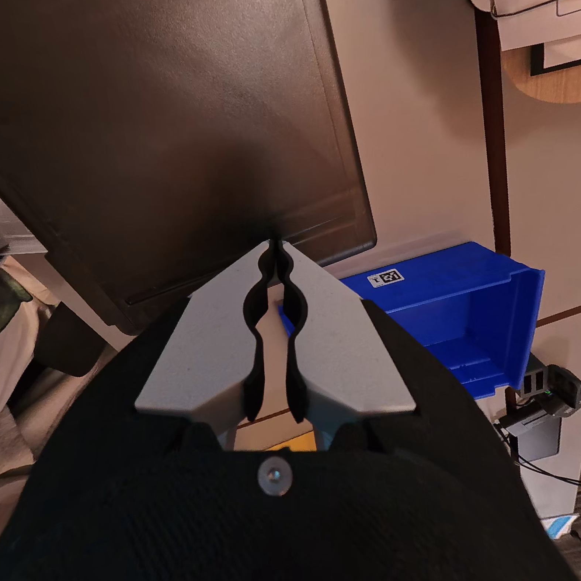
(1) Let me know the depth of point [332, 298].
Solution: 9.6 cm
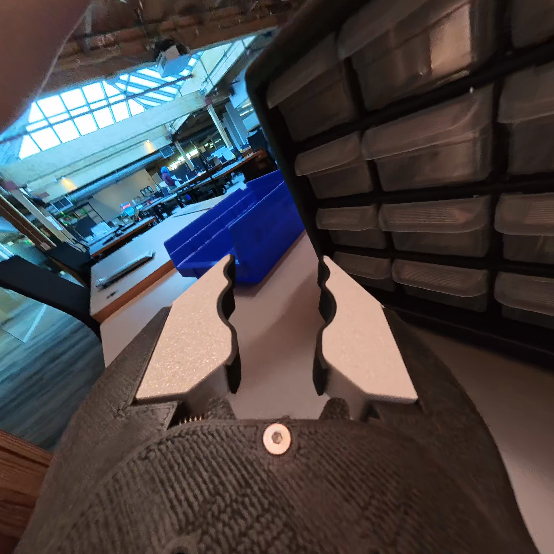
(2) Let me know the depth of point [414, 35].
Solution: 9.5 cm
